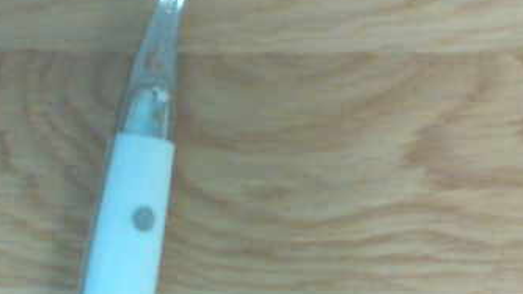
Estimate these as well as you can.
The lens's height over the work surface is 7.9 inches.
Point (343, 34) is 0.0 inches above the work surface.
